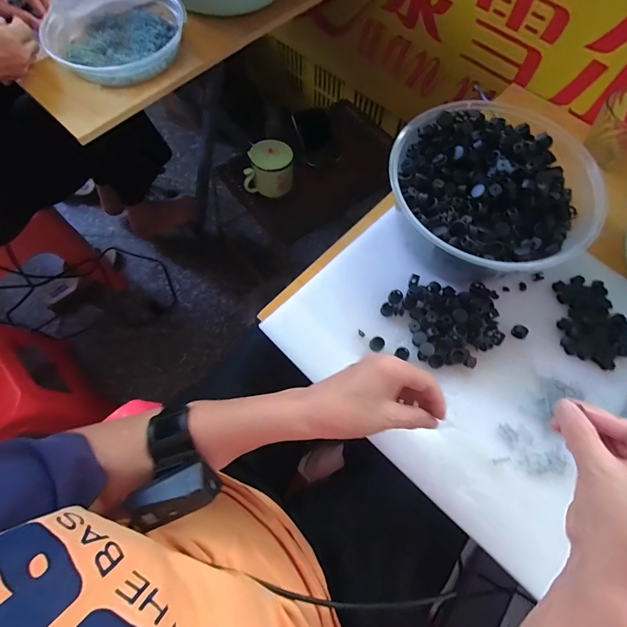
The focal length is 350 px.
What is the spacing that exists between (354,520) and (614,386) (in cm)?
35.1

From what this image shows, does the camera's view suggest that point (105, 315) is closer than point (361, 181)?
No

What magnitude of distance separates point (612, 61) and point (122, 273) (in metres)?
1.373

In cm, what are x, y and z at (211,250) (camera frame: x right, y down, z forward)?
(-36.0, -22.3, 124.7)

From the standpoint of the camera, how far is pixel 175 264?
125.6 cm

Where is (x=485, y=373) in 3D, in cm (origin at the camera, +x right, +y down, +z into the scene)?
(20.7, 7.2, 42.2)

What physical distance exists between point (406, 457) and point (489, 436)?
9.7cm

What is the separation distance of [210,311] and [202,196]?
0.374 m

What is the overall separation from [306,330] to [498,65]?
0.620 m

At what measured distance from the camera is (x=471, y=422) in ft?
1.334

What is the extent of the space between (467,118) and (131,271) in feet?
3.885

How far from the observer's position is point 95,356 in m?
1.043

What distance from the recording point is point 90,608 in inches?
7.94

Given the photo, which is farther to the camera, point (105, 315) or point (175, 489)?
point (105, 315)

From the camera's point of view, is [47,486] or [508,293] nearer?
[47,486]

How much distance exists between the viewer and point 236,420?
0.313 meters

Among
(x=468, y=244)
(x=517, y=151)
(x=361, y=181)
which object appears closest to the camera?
(x=468, y=244)

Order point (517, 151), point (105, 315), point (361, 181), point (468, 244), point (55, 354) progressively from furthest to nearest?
point (105, 315) > point (55, 354) > point (361, 181) > point (517, 151) > point (468, 244)

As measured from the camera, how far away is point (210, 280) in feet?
4.073

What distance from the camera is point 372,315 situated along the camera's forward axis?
1.488 feet

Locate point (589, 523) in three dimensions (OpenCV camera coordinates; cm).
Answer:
(19.8, 15.1, 25.2)

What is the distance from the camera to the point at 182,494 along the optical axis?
0.907 ft

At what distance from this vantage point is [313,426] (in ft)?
1.019
